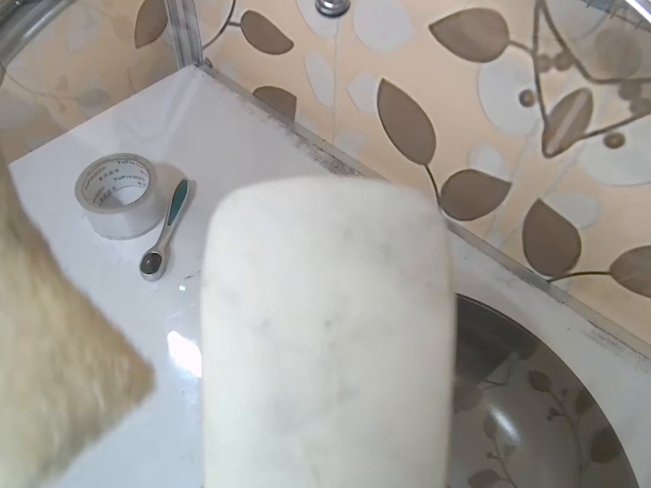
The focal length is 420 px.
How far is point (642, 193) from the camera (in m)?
0.41
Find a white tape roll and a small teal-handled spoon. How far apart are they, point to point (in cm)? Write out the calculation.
White tape roll: pixel (118, 193), depth ≈ 56.2 cm
Small teal-handled spoon: pixel (152, 266), depth ≈ 50.0 cm
Gap in the image plane ≈ 11.3 cm
Depth gap = 56.2 − 50.0 = 6.2 cm
Total distance = √(gap in the image plane² + depth gap²) = √(11.3² + 6.2²) = 12.9 cm
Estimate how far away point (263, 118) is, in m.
0.67
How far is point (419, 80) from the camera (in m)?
0.49
